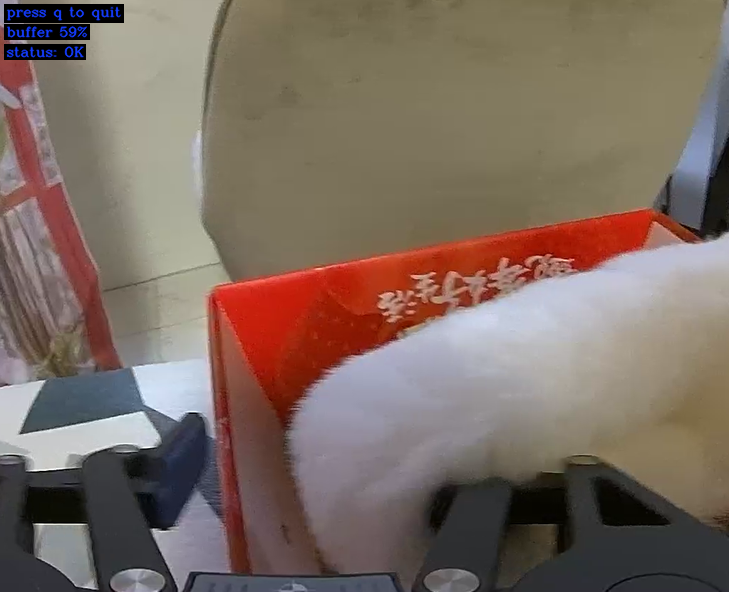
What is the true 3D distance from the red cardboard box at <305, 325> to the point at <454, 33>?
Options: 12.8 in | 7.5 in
7.5 in
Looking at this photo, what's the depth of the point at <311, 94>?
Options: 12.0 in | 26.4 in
12.0 in
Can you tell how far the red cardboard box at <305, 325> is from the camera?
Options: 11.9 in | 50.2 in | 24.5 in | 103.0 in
11.9 in
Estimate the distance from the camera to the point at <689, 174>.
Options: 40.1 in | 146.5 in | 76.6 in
40.1 in
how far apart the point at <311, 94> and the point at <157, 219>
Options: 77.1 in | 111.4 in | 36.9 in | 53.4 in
53.4 in
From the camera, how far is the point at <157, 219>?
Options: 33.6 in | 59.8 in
59.8 in
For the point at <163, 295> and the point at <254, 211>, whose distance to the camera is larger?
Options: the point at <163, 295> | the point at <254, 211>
the point at <163, 295>
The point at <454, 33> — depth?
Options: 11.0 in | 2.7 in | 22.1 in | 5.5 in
11.0 in
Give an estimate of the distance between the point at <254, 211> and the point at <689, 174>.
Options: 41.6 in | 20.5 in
41.6 in
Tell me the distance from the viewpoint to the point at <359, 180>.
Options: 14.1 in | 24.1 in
14.1 in
